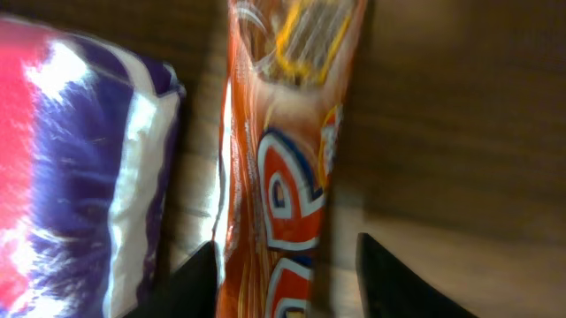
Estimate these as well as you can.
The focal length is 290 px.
Operator: As the gripper's camera sees it, which way, up or down, to aim at the orange packet?
Robot: Up in the wrist-cam view.
Operator: depth from camera for the orange packet
Give it in centimeters.
Robot: Estimated at 6.9cm.
Operator: Looking at the image, how far left or right of the fingertips is the orange packet? Give it in centimeters.
Robot: Roughly 0.3cm to the right for the orange packet.
